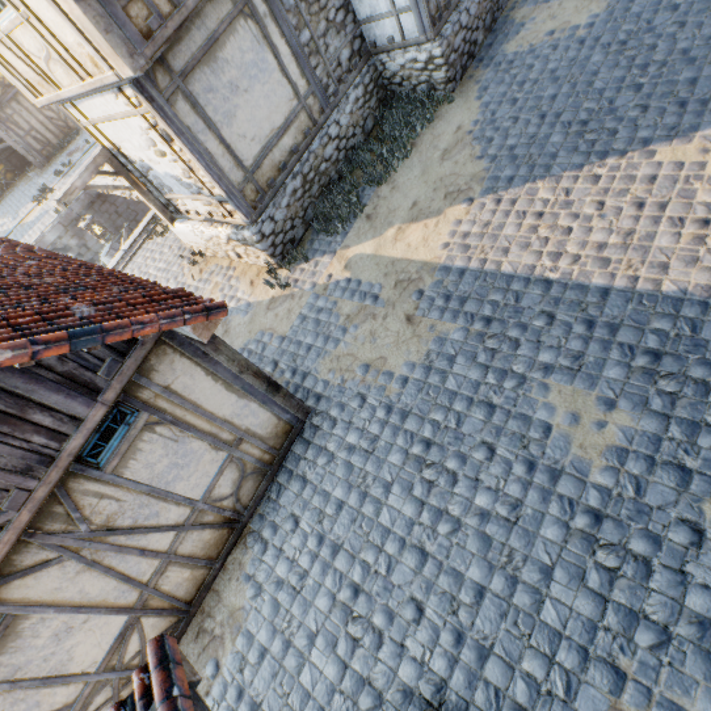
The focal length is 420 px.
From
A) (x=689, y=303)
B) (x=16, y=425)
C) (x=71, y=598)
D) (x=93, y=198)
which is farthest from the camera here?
(x=93, y=198)

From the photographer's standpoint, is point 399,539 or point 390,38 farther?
point 390,38

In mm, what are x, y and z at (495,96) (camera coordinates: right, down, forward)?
(2758, -5133, 8567)

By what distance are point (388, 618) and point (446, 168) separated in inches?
295

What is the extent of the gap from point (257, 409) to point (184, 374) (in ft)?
4.29

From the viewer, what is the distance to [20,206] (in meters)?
21.1

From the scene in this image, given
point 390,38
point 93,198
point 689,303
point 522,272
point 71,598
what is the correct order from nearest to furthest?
point 71,598 → point 689,303 → point 522,272 → point 390,38 → point 93,198

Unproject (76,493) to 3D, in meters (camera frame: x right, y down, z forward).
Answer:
(-2.82, 1.40, 4.12)

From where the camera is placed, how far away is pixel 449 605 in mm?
4544

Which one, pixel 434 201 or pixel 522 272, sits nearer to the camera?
pixel 522 272

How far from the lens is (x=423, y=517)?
5.12 meters

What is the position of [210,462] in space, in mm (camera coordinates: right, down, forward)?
(-1887, 1391, 5352)

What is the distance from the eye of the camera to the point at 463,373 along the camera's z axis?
19.2 ft

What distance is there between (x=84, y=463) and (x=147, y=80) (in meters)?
5.54

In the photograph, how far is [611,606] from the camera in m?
3.99

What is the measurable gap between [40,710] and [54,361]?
4009 mm

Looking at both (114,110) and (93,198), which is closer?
(114,110)

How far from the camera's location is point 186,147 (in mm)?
6895

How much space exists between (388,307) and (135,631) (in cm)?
573

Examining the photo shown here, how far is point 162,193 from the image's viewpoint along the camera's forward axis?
913 centimetres

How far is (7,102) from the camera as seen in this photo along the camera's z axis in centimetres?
2091

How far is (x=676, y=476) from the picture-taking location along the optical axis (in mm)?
4292

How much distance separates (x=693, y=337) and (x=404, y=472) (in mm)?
3663
